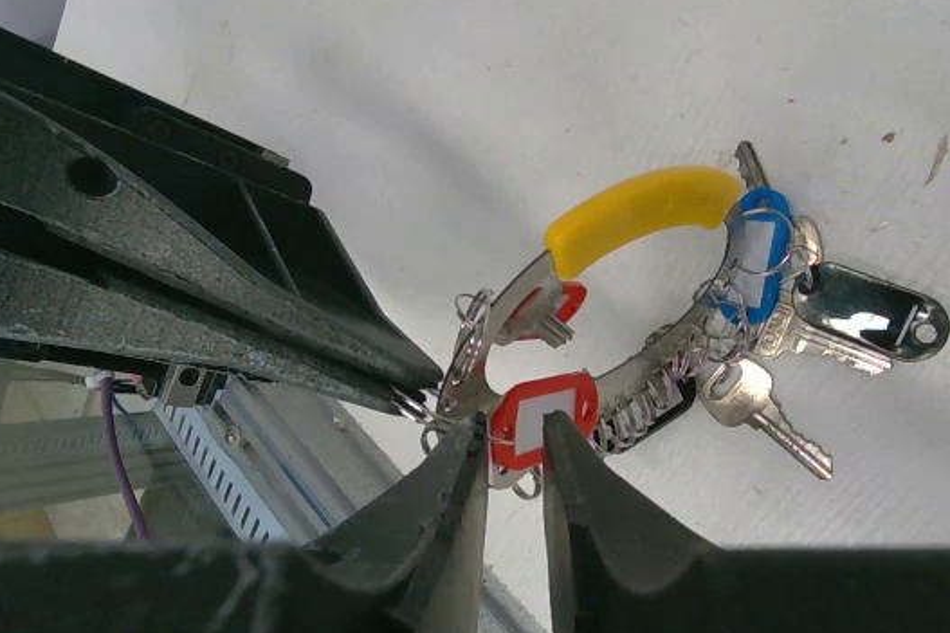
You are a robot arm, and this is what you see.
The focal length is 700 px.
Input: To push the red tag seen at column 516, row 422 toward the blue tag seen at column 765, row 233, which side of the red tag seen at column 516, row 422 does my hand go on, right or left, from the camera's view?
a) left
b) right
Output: a) left
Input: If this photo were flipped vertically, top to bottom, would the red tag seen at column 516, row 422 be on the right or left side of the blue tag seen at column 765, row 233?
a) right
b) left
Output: b) left
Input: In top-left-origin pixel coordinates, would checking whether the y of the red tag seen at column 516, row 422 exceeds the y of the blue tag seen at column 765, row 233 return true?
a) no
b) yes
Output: b) yes
